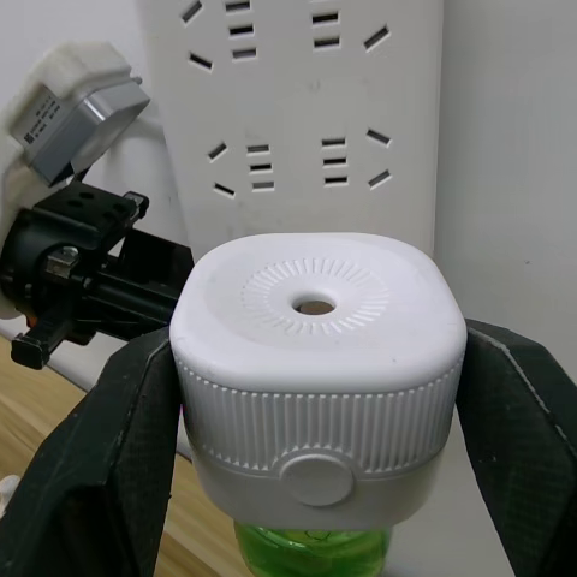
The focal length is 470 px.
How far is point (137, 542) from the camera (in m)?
0.067
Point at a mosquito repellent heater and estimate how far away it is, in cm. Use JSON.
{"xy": [316, 361], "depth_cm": 7.7}
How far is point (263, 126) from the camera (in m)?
0.134
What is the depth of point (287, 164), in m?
0.139
